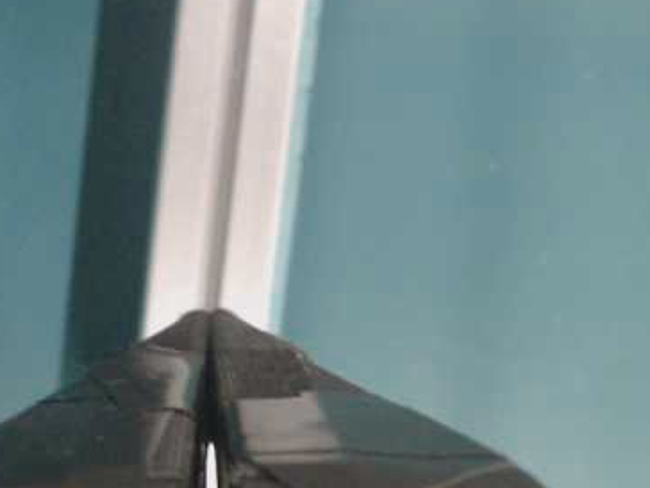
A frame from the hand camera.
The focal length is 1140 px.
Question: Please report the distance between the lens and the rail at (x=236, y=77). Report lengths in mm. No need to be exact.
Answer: 296

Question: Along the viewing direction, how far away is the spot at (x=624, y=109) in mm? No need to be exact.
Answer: 345

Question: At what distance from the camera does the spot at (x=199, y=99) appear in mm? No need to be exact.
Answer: 295

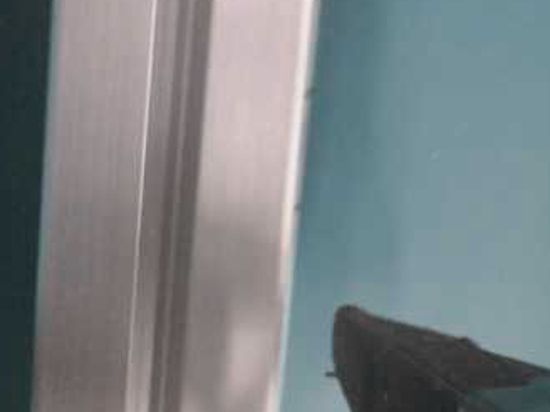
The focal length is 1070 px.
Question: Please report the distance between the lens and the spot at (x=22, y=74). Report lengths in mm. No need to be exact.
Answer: 173

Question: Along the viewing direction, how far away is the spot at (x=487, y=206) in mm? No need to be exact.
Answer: 190

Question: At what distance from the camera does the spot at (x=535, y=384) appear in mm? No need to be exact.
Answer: 113

